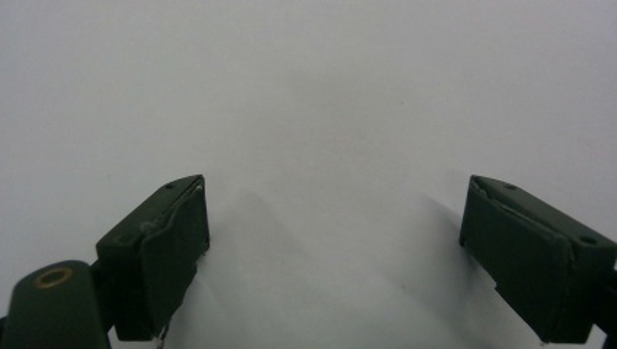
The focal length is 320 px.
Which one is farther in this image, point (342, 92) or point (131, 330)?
point (342, 92)

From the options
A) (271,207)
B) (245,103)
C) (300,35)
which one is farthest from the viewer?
(300,35)

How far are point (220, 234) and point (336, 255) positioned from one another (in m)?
0.038

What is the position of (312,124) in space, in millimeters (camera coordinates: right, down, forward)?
(2, -20, 125)

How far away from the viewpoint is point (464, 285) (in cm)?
9.7

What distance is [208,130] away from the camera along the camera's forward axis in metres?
0.123

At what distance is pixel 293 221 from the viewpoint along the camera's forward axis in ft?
0.347

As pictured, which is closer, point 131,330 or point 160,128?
point 131,330

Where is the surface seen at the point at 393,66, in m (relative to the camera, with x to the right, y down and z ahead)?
(0.039, -0.049, 0.143)

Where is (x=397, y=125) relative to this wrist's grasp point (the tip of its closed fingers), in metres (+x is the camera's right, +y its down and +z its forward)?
(0.027, -0.026, 0.013)

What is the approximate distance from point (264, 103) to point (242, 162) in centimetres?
2.9

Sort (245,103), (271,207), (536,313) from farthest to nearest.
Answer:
1. (245,103)
2. (271,207)
3. (536,313)

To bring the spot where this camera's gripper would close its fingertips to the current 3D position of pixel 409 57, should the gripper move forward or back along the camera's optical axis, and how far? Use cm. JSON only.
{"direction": "forward", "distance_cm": 3.4}

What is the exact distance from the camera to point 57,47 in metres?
0.146

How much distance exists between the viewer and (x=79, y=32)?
150 mm

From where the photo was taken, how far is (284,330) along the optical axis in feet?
0.296

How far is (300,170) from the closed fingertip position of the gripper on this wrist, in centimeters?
1.4

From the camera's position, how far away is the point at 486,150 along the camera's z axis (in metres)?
0.121

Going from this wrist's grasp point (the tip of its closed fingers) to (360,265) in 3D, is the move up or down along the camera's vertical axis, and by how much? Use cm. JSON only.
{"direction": "down", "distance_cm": 2.2}

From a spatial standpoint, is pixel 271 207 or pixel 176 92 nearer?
pixel 271 207

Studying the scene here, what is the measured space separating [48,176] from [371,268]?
11.8 centimetres

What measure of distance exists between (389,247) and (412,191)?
0.023 meters

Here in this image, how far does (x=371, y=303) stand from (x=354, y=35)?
0.120 meters

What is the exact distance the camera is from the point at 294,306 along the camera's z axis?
3.67 inches

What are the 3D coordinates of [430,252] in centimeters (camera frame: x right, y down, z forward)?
(3.9, 2.5, 10.1)

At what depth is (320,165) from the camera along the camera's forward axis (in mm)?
116

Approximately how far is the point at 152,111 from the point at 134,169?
2.7cm
